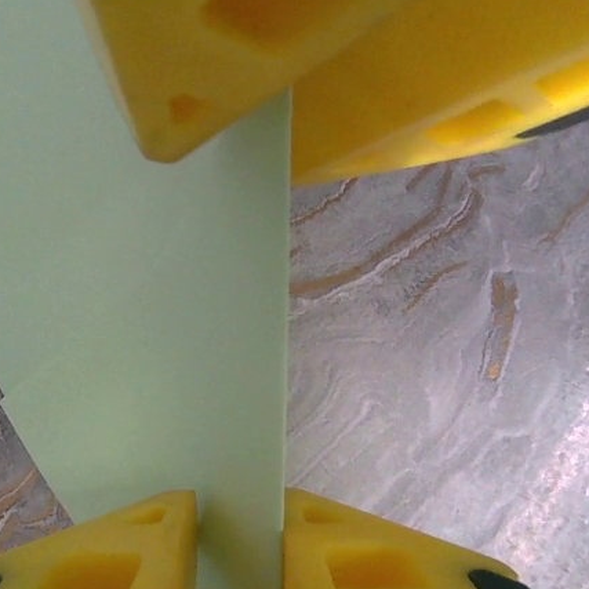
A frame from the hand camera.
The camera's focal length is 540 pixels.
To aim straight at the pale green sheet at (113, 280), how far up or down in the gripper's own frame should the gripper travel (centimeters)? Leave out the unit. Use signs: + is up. 3.2
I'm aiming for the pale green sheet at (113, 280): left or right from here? left
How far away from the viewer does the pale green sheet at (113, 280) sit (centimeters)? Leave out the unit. 10.6
